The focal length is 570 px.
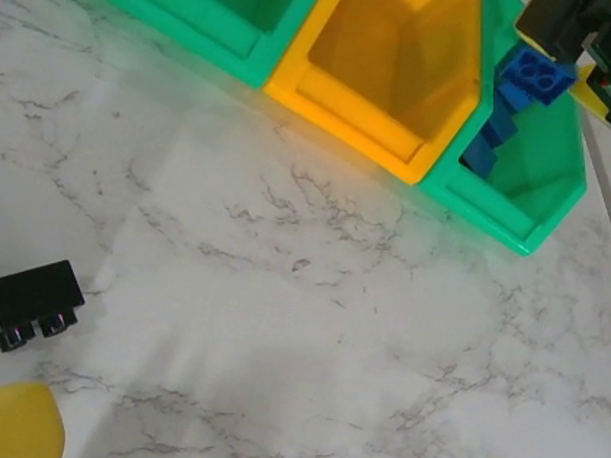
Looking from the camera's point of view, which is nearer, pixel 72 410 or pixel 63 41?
pixel 72 410

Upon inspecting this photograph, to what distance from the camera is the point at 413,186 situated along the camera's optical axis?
16.37 inches

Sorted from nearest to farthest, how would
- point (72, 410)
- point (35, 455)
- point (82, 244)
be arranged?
point (35, 455) < point (72, 410) < point (82, 244)

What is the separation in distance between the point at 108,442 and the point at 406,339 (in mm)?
191

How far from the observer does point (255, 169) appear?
0.336 meters

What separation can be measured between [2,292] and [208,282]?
104mm

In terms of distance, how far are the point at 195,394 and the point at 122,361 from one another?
0.125ft

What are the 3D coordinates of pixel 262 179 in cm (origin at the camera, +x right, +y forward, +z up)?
(-2.5, 33.8, 2.9)

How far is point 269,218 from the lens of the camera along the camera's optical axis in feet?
1.085

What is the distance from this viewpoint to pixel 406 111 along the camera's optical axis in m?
0.402

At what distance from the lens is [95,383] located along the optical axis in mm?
249

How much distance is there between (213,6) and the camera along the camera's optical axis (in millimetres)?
297

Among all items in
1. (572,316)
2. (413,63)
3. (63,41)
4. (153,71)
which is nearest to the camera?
(63,41)

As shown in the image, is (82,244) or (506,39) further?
(506,39)

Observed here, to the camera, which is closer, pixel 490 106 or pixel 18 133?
pixel 18 133

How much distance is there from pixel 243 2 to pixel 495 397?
319mm

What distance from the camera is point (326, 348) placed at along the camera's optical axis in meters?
0.325

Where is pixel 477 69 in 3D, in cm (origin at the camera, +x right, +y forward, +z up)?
(11.2, 36.5, 10.4)

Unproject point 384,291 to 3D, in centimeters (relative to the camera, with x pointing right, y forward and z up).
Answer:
(5.1, 36.5, -4.0)

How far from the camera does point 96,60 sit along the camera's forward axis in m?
0.300

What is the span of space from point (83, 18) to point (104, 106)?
0.051 metres

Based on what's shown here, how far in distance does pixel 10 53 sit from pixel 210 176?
11.0cm

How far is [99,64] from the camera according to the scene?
30.0 cm
